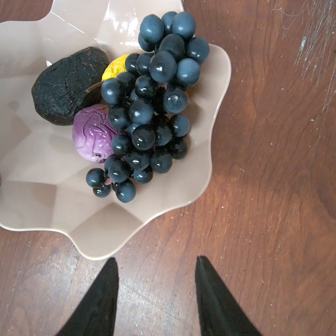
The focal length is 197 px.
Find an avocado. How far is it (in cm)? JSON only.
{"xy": [67, 85], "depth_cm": 19.1}
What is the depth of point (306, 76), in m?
0.21
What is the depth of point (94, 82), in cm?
20.1
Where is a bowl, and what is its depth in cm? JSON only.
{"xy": [33, 197], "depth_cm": 20.1}
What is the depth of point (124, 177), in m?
0.17
